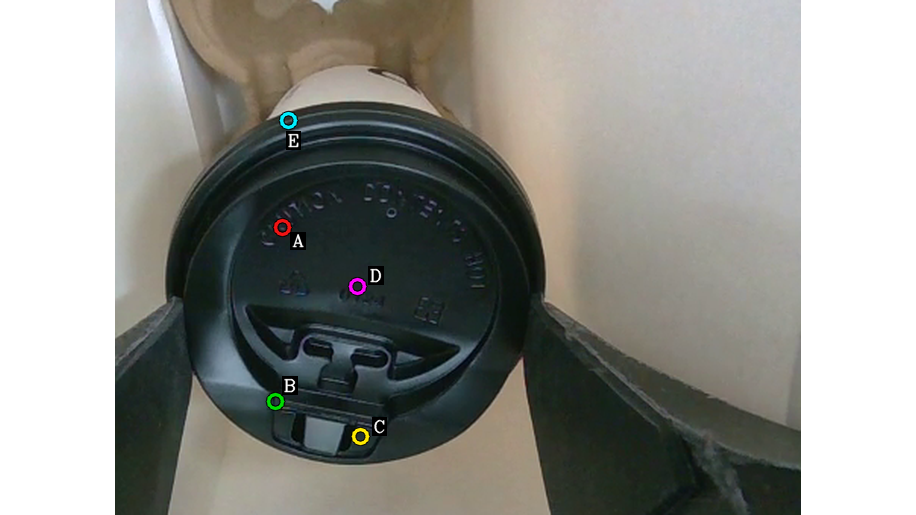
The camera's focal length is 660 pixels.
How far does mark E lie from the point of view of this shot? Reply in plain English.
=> Somewhere near 5.2 inches.
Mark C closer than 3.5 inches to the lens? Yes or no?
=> no
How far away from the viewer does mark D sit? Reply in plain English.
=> 5.5 inches from the camera.
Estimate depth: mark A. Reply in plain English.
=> I'd estimate 5.3 inches.
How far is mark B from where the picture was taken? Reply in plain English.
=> Depth: 5.7 inches.
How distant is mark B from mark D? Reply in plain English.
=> 1.3 inches
